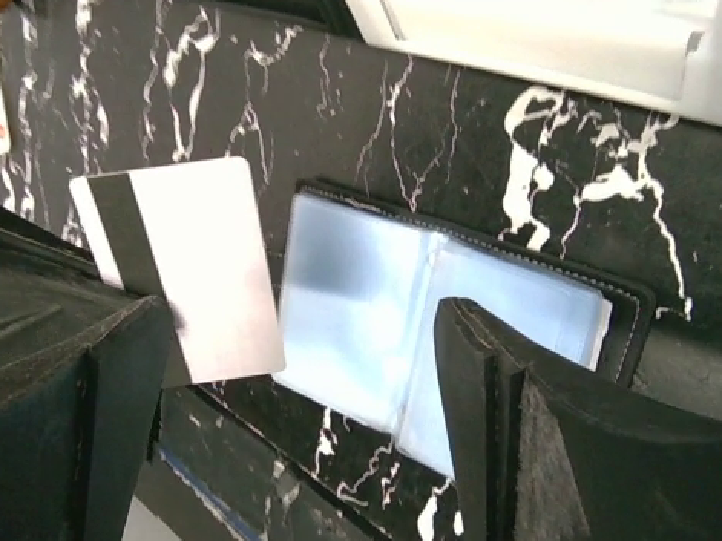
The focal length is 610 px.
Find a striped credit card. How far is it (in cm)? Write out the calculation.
Location: (170, 230)
Edges: (116, 286), (265, 258)
Size in pixels = √((265 - 116)² + (286 - 258)²) = 152 px
Physical size ≈ 5.0 cm
Depth = focal length × physical size / size in pixels = 610 × 5.0 / 152 = 20.1 cm
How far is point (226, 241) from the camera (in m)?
0.190
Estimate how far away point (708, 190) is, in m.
0.178
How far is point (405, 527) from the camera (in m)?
0.280
